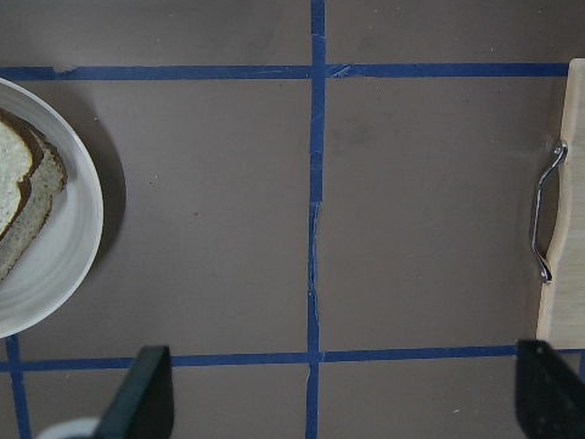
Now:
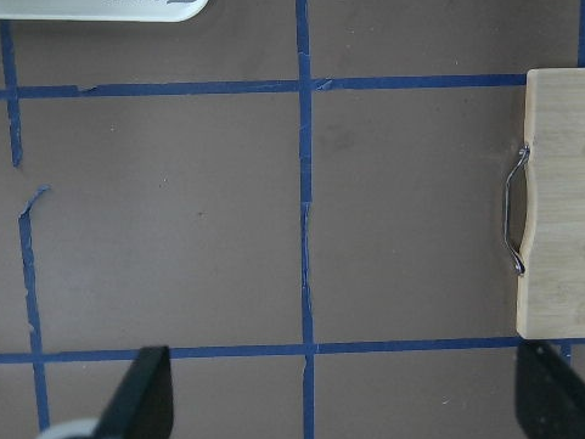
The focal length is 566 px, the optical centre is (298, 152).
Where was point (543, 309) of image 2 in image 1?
[568, 319]
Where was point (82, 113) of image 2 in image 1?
[59, 99]
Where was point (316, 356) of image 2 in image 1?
[322, 365]
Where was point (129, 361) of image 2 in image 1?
[118, 369]
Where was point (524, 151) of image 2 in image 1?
[561, 150]
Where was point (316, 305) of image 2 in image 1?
[324, 312]
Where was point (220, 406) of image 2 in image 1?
[217, 416]
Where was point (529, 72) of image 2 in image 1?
[572, 62]
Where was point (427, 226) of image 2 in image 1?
[448, 230]
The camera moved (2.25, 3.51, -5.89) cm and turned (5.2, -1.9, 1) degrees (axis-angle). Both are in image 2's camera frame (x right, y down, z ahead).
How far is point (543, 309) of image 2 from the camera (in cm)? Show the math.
In image 1: (568, 319)
Lens distortion: small
Corrected for the turn = (568, 319) rotated by (-5.2, 1.9, -1) degrees = (604, 375)
Disparity in y = 375 − 309 = 66 px
Pixels from centre = 375 − 152 = 223 px
Depth = (focal length × move down − pixels from centre × move ahead) ÷ disparity = (566 × 3.51 − 223 × (-5.89)) ÷ 66 = (1986.66 − (-1313.47)) ÷ 66 = 3300.13 ÷ 66 = 50.0 cm
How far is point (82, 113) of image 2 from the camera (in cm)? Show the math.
In image 1: (59, 99)
Lens distortion: small
Corrected for the turn = (59, 99) rotated by (-5.2, 1.9, -1) degrees = (81, 155)
Disparity in y = 155 − 113 = 42 px
Pixels from centre = 155 − 152 = 3 px
Depth = (focal length × move down − pixels from centre × move ahead) ÷ disparity = (566 × 3.51 − 3 × (-5.89)) ÷ 42 = (1986.66 − (-17.67)) ÷ 42 = 2004.33 ÷ 42 = 47.7 cm
